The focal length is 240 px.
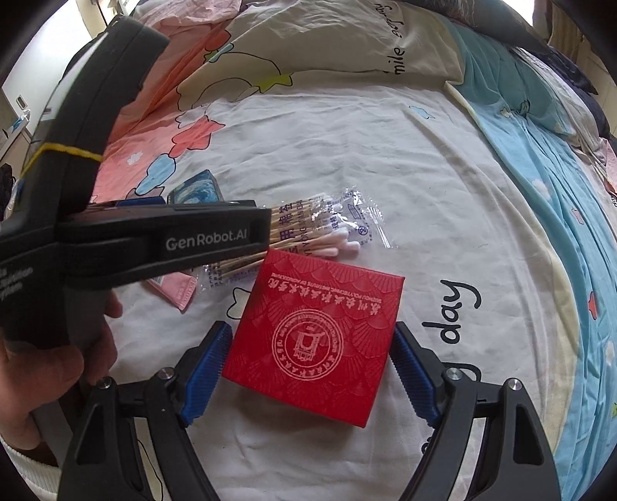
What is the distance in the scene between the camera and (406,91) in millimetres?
239

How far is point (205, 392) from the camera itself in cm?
7.8

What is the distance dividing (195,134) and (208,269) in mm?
200

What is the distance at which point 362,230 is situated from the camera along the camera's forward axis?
0.147m

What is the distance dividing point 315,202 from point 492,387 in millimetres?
153

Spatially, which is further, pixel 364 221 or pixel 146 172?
pixel 146 172

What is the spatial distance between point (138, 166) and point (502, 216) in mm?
413

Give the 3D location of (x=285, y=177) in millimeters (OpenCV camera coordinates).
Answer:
(-19, -71, 186)

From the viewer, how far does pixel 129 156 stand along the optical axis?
259 mm

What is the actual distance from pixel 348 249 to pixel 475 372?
0.115m

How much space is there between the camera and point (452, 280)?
0.443 ft

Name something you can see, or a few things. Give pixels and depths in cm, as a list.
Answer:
- red box (316, 339): 9.7 cm
- bedsheet (386, 174): 17.6 cm

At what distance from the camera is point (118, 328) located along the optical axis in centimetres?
14.4

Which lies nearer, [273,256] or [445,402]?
[445,402]

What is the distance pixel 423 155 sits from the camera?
18.2cm

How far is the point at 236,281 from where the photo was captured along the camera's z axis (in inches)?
5.91

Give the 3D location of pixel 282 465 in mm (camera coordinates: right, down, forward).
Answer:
(-15, 117, 99)

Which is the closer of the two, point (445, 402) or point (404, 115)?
point (445, 402)
